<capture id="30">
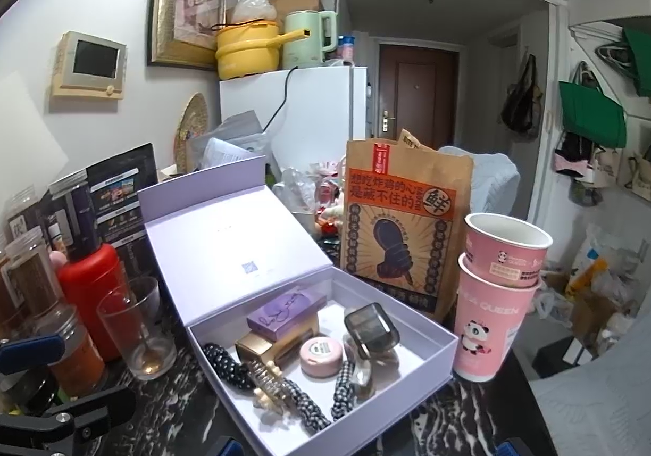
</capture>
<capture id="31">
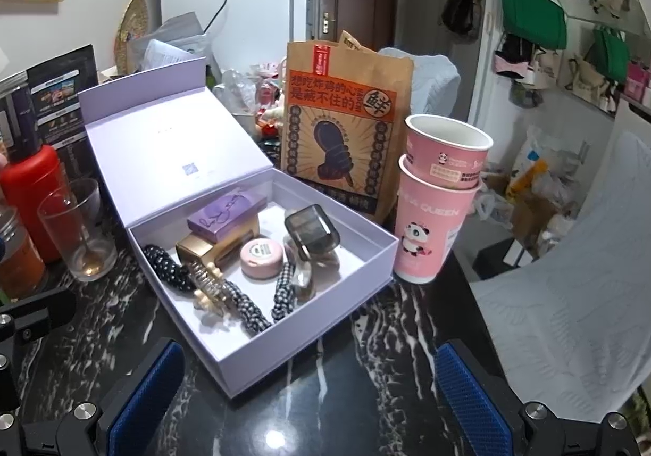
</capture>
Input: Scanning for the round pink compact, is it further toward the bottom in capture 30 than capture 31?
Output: yes
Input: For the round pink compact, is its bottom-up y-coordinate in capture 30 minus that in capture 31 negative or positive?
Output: negative
